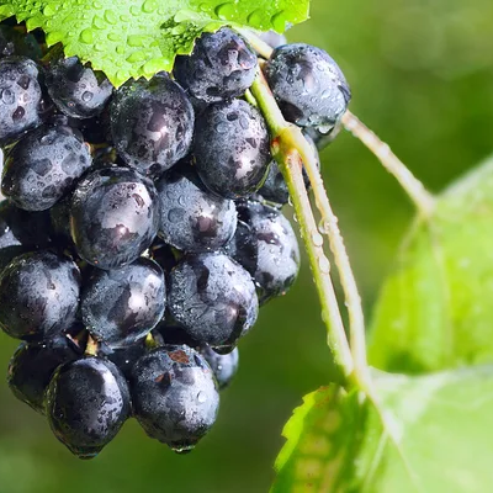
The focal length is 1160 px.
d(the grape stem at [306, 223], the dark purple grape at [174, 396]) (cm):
4.3
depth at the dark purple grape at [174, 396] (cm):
21.5
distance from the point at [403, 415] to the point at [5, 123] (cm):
9.3
